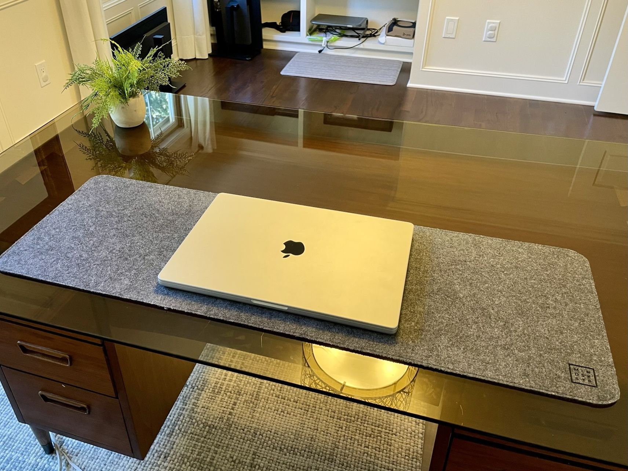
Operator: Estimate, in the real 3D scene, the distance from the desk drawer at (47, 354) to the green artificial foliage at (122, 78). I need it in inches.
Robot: Approximately 24.2 inches.
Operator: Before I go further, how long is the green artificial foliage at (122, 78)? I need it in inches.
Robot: Approximately 10.5 inches.
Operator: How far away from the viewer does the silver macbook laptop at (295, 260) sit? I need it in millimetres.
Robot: Approximately 1175 millimetres.
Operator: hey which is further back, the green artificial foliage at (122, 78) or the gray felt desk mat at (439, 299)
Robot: The green artificial foliage.
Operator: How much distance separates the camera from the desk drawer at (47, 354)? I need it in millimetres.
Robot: Approximately 1341 millimetres.
